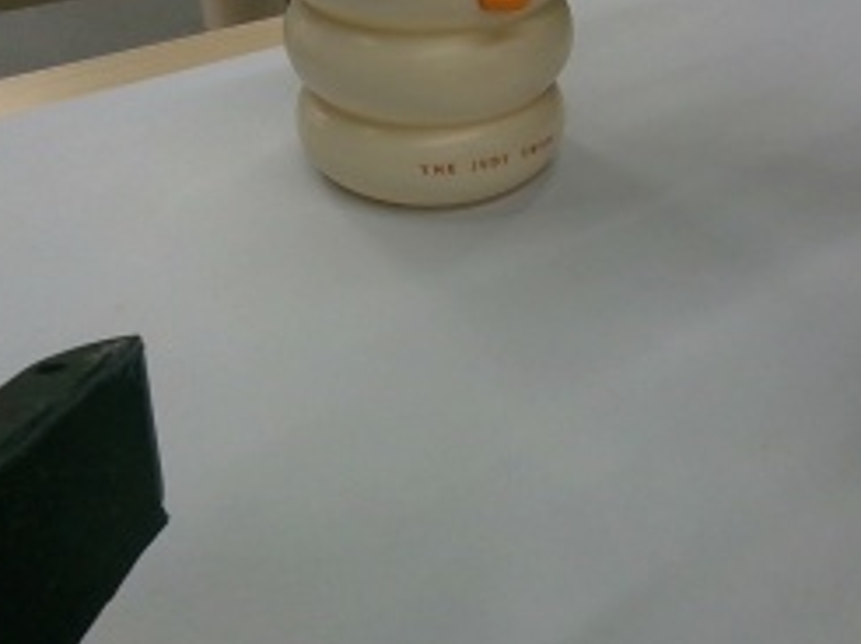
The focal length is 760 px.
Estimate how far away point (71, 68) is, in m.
0.419
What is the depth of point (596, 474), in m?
0.193
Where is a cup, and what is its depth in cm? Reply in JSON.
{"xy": [425, 15], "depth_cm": 23.0}
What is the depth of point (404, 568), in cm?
17.3
